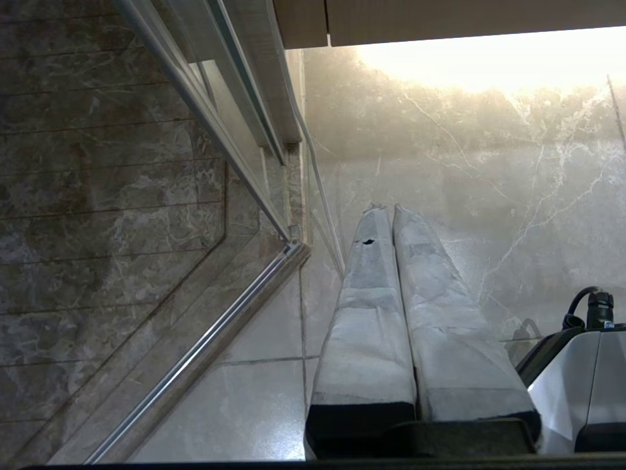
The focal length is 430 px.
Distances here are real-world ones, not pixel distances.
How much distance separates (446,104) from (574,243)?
26.8 centimetres

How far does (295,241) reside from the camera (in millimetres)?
538

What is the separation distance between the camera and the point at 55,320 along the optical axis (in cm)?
54.3

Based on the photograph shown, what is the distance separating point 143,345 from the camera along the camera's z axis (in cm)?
52.6

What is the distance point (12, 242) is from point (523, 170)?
0.695 metres

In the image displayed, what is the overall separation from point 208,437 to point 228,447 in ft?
0.089

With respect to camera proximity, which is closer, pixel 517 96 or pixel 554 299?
pixel 554 299

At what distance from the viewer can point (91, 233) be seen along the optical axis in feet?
1.884

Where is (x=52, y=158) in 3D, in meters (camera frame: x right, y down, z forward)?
(-0.363, -0.106, 0.612)

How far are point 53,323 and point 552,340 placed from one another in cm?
56.6

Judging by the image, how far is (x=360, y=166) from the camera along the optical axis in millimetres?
598

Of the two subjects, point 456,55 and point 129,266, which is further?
point 456,55

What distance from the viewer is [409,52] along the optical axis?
2.095ft

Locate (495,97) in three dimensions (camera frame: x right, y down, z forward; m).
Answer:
(0.268, -0.203, 0.605)

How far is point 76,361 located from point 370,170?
1.465ft

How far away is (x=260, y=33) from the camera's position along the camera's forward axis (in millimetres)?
382

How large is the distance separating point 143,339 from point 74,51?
44.7 centimetres

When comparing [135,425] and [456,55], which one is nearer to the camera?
[135,425]

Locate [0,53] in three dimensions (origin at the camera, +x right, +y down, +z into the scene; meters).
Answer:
(-0.464, -0.270, 0.665)

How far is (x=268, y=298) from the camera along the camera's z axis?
21.53 inches

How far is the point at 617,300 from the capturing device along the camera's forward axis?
0.507 m
